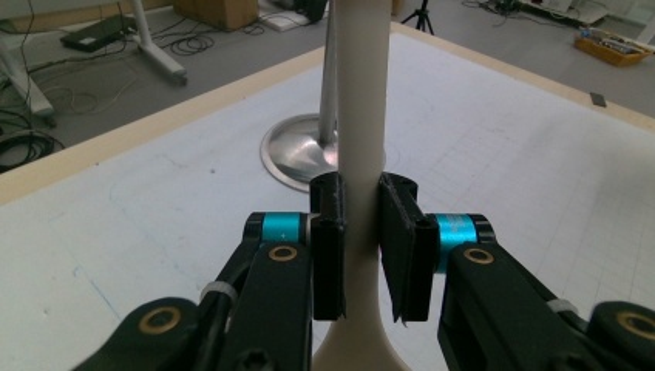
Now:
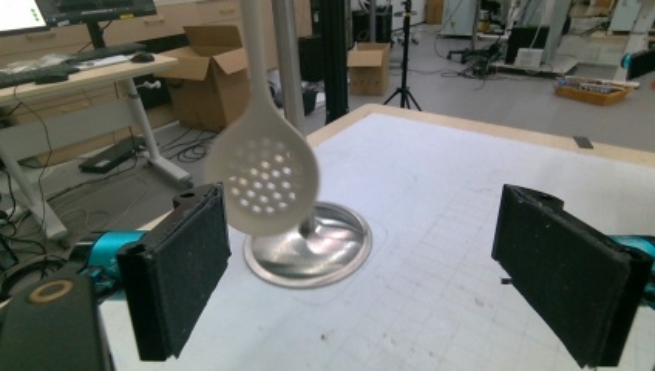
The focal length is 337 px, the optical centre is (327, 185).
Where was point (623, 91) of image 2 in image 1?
[641, 54]
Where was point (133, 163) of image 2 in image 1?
[122, 46]
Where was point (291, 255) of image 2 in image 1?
[308, 164]
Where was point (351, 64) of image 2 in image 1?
out of view
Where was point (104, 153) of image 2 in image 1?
[89, 29]
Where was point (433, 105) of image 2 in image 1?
[447, 36]
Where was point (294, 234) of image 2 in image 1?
[311, 144]
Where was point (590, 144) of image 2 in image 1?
[604, 102]
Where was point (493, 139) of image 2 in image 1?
[513, 82]
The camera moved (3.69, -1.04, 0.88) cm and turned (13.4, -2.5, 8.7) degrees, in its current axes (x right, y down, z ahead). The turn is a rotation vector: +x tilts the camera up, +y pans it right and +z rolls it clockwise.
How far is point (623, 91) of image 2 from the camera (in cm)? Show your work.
In image 1: (641, 54)
Lens distortion: small
Without the rotation = (641, 54) rotated by (-13.4, 2.5, -8.7) degrees = (627, 91)
Disparity in x = 627 - 623 = 4 px, too small to triangulate
Estimated depth: about 247.2 cm
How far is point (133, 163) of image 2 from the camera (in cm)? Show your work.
In image 1: (122, 46)
Lens distortion: small
Without the rotation = (122, 46) rotated by (-13.4, 2.5, -8.7) degrees = (141, 162)
Disparity in x = 141 - 133 = 8 px, too small to triangulate
Estimated depth: about 200.9 cm
